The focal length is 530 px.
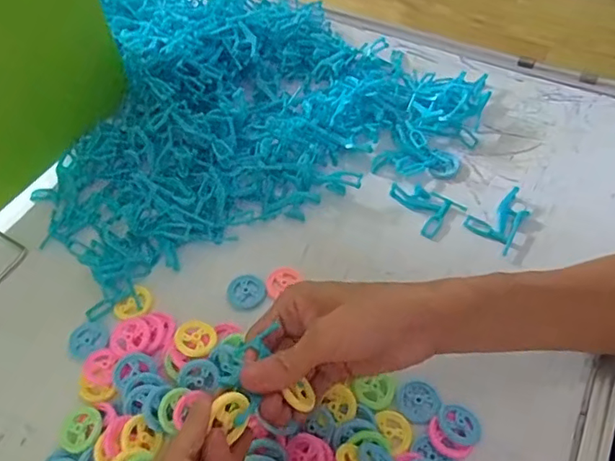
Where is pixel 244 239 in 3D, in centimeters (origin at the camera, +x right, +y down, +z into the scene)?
(-5.3, 0.7, 44.5)

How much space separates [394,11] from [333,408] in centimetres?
135.1

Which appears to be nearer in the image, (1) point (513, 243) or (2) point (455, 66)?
(1) point (513, 243)

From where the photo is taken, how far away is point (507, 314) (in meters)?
0.317

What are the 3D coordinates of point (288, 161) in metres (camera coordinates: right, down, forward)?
(-0.017, -0.061, 0.476)

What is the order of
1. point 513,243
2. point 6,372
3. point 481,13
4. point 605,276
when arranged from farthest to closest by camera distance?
1. point 481,13
2. point 513,243
3. point 6,372
4. point 605,276

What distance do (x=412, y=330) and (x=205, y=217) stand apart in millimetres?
216

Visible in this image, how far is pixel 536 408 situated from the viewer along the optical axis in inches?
15.47

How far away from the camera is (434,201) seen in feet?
1.509

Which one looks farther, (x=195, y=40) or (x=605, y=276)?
(x=195, y=40)

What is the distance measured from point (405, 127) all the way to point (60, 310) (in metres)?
0.335

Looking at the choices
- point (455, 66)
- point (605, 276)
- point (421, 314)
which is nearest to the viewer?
point (421, 314)

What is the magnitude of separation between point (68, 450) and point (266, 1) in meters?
0.500

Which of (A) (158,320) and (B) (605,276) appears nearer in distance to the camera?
(B) (605,276)

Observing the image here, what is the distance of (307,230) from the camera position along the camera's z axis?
45.2 cm

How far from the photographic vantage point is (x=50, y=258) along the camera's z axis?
447 millimetres

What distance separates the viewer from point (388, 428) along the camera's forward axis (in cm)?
35.8

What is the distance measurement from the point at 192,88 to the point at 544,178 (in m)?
0.332

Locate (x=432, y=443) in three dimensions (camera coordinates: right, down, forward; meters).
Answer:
(0.081, 0.138, 0.347)

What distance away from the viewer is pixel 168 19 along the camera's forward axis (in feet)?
1.738

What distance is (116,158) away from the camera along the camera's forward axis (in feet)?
1.592

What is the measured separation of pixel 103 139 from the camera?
0.497 metres

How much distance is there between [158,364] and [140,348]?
0.019 meters
